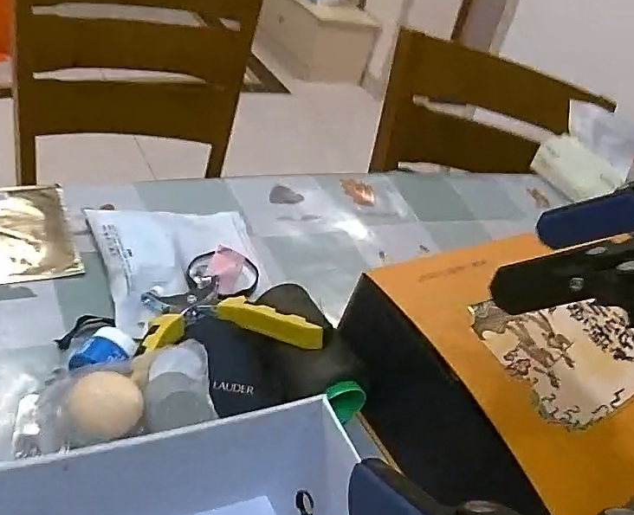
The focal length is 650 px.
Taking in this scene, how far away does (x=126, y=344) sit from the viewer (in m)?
0.424

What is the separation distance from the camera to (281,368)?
449mm

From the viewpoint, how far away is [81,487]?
29.0 cm

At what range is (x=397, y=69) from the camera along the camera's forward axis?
3.123ft

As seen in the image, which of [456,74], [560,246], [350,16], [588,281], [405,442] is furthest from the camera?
[350,16]

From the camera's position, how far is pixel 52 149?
6.197 ft

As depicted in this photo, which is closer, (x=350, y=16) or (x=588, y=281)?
(x=588, y=281)

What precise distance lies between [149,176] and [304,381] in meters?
1.602

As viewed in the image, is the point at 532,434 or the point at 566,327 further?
the point at 566,327

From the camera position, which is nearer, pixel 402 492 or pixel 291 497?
pixel 402 492

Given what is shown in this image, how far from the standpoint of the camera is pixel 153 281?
50.2 cm

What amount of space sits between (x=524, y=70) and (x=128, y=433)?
0.880 m

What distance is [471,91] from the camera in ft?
3.243

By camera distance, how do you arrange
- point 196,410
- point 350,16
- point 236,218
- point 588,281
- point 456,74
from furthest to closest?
point 350,16 > point 456,74 > point 236,218 > point 196,410 > point 588,281

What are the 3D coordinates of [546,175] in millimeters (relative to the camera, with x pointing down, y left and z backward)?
(-125, -349, -925)

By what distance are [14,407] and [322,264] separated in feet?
1.039

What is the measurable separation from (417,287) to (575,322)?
150 millimetres

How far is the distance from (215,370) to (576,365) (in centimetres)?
27.1

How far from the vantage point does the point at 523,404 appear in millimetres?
406

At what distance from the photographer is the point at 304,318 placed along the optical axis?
0.449 m

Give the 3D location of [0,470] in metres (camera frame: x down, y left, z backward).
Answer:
(0.095, 0.138, -0.250)

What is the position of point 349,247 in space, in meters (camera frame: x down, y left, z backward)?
(-0.011, -0.033, -0.648)

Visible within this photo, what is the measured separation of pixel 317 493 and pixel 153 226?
0.296m
